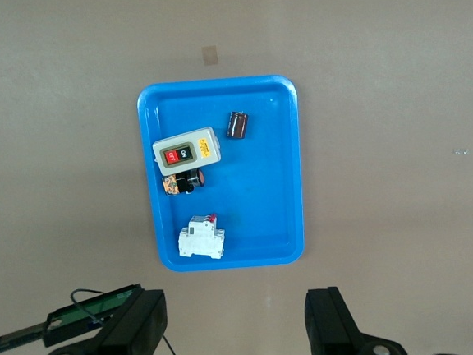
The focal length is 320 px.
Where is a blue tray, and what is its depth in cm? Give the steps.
Position in the image: (252, 187)
Edge pixels: (215, 80), (229, 267)
Size in pixels = √((229 - 215)² + (267 - 80)²) = 188 px
Physical size ≈ 32.9 cm
Depth = focal length × physical size / size in pixels = 320 × 32.9 / 188 = 56.0 cm
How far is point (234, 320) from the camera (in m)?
0.641
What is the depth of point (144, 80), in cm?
53.8
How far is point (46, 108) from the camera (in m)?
0.544
